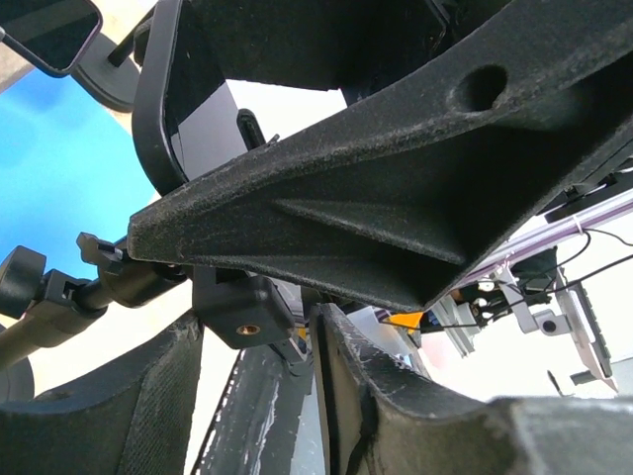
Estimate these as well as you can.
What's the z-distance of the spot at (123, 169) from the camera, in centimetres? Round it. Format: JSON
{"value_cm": 45}

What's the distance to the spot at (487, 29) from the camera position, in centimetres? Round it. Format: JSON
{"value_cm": 7}

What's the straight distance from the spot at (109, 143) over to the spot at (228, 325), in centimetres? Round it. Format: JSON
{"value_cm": 39}

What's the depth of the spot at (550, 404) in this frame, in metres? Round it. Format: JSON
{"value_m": 0.03}

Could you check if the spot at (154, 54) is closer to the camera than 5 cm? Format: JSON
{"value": false}

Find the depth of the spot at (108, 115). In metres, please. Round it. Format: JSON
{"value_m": 0.46}

